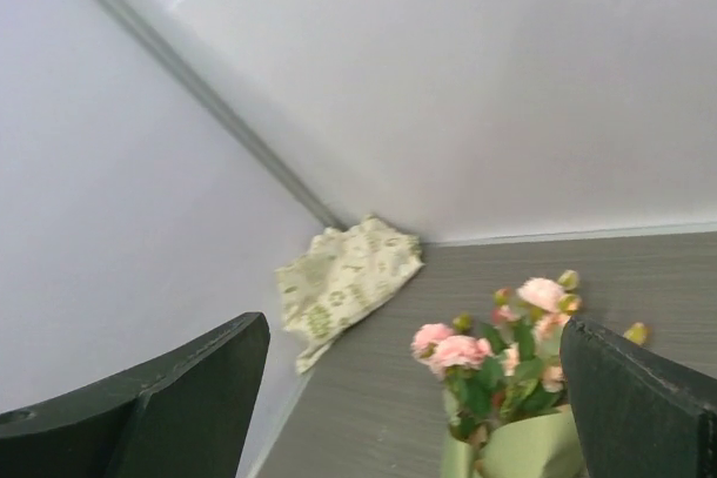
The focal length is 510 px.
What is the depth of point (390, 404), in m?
0.819
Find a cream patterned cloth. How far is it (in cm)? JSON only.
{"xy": [359, 262], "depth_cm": 98.8}
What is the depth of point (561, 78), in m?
0.622
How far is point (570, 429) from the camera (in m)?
0.531
